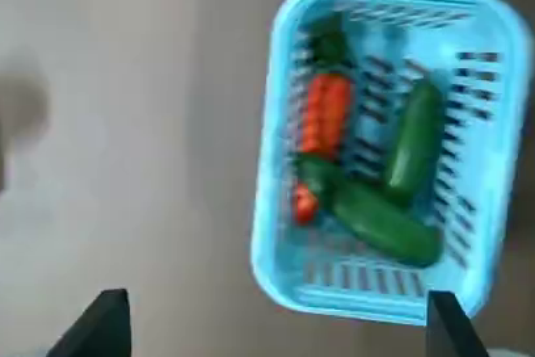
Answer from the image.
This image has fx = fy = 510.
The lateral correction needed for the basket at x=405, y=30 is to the right.
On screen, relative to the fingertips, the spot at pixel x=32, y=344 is lower.
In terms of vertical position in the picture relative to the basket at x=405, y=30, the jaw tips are further down.
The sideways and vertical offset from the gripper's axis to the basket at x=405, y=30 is 11.0 cm right and 10.2 cm up.
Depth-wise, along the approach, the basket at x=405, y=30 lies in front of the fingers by 40.4 cm.
